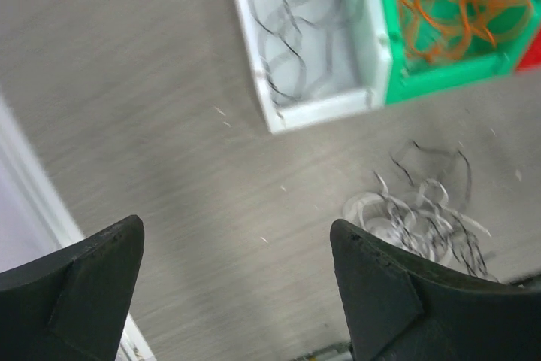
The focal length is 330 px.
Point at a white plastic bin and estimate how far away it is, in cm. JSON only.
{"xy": [330, 79], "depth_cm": 35.9}
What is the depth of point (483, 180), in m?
0.36
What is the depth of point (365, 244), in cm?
10.7
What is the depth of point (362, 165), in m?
0.38
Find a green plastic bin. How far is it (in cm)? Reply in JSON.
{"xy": [419, 78], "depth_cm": 31.3}
